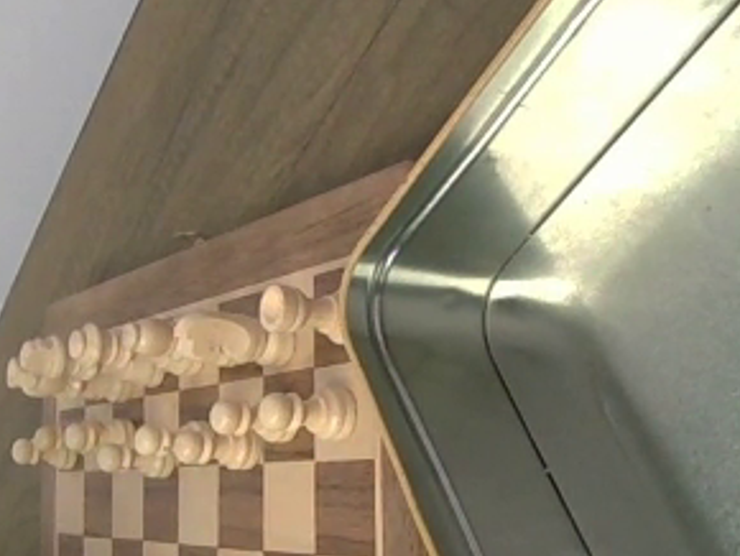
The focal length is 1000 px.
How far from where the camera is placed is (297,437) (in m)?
0.323

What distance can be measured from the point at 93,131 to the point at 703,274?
0.391 metres

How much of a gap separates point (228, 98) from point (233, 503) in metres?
0.177

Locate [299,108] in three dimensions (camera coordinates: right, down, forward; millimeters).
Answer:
(-26, -63, 389)

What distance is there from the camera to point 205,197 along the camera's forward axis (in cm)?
44.1

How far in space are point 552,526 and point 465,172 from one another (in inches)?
3.66

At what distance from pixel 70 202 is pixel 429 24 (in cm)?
29.9

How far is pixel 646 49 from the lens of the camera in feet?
0.783

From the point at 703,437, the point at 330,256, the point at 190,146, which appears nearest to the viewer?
the point at 703,437

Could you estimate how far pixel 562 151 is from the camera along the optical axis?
0.256 metres

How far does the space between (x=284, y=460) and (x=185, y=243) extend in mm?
156

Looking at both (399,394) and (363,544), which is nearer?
(399,394)

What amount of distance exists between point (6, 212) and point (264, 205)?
11.47 inches

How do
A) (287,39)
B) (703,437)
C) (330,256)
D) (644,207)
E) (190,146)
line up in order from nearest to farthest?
(703,437) → (644,207) → (330,256) → (287,39) → (190,146)

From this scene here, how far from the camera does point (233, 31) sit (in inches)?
17.18

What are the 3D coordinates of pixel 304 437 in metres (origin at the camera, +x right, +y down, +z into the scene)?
(-0.021, 0.052, 0.320)

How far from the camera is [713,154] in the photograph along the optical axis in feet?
0.788

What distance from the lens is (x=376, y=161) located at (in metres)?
0.348

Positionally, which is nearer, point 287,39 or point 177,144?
point 287,39

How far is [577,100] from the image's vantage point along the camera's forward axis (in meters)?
0.244

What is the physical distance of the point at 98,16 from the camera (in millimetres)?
555

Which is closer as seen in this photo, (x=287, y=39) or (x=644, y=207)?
(x=644, y=207)

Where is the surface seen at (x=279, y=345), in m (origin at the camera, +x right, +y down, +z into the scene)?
(-0.029, 0.023, 0.327)
